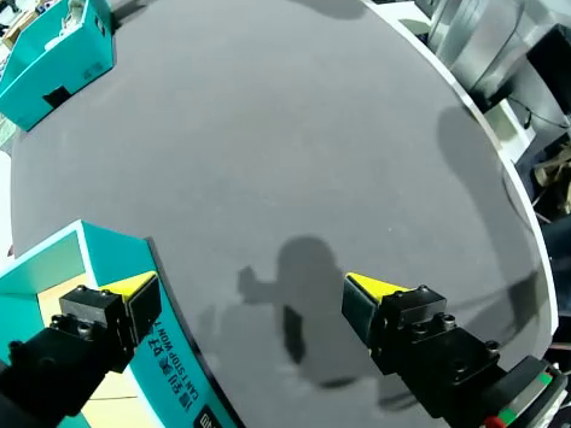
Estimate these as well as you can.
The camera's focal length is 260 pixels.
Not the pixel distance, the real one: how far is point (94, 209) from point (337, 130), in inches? 15.9 in or so.
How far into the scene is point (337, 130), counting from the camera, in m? Approximately 0.361 m.
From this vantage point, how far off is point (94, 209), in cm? Close to 32.9 cm.
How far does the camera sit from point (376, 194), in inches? It's 13.4 in away.
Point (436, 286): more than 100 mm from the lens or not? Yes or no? yes
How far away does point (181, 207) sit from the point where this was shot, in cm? It's 33.3 cm away.
